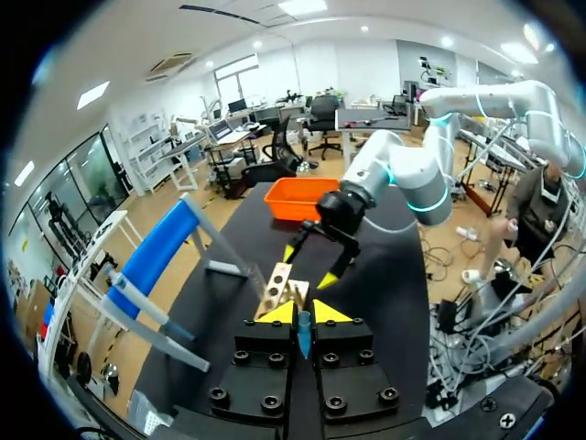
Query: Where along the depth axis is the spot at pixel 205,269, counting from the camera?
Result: 21.9 inches
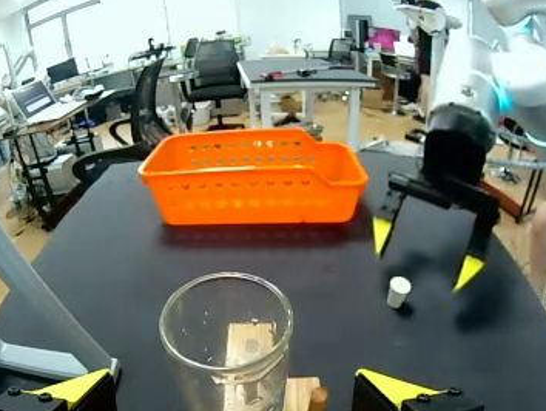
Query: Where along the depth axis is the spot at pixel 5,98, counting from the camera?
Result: 70.6 inches
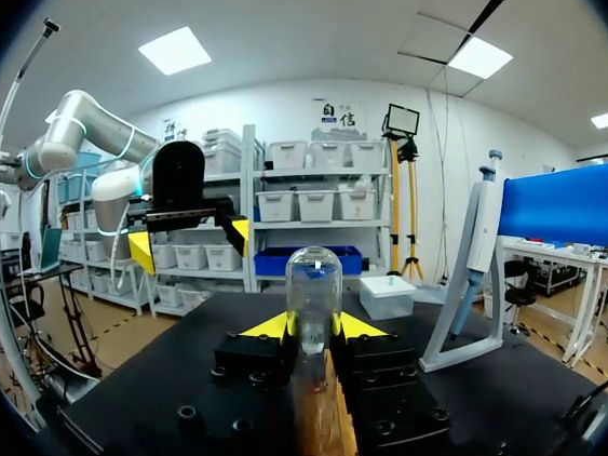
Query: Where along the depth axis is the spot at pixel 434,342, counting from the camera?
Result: 9.9 inches
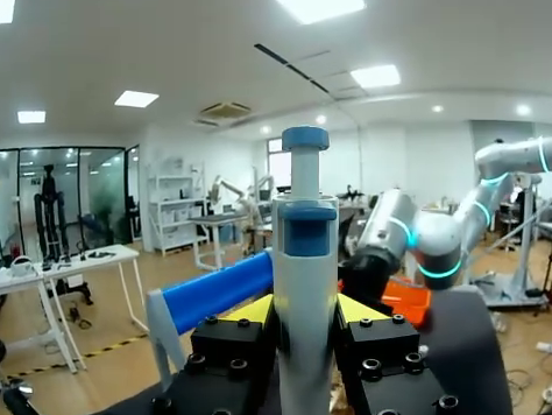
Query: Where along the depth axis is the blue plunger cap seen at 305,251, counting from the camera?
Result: 3.5 inches
